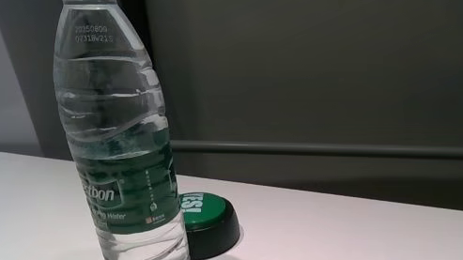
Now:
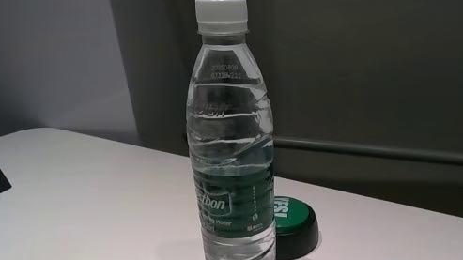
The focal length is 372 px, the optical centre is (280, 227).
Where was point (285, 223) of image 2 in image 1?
[198, 218]
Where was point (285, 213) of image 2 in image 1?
[198, 208]
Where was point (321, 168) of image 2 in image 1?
[251, 174]
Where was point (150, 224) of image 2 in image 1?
[49, 238]
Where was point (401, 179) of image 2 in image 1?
[331, 178]
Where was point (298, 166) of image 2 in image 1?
[227, 174]
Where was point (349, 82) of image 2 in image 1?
[270, 84]
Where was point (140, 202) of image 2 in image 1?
[38, 215]
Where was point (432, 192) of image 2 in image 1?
[361, 189]
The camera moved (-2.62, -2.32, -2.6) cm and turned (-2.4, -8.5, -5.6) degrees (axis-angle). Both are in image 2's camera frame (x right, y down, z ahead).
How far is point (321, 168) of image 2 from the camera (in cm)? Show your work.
In image 1: (251, 174)
Lens distortion: small
Without the rotation = (251, 174) rotated by (2.4, 8.5, 5.6) degrees = (312, 158)
Shift in y = 158 − 168 = -10 px
Pixels from centre = 158 − 227 = -69 px
Depth = (focal length × move down − pixels from centre × move ahead) ÷ shift = (372 × (-2.32) − (-69) × (-2.6)) ÷ (-10) = (-863.04 − 179.4) ÷ (-10) = -1042.44 ÷ (-10) = 104.2 cm
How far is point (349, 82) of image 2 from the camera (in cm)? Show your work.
In image 1: (270, 84)
Lens distortion: small
Without the rotation = (270, 84) rotated by (2.4, 8.5, 5.6) degrees = (341, 67)
Shift in y = 67 − 82 = -15 px
Pixels from centre = 67 − 227 = -160 px
Depth = (focal length × move down − pixels from centre × move ahead) ÷ shift = (372 × (-2.32) − (-160) × (-2.6)) ÷ (-15) = (-863.04 − 416) ÷ (-15) = -1279.04 ÷ (-15) = 85.3 cm
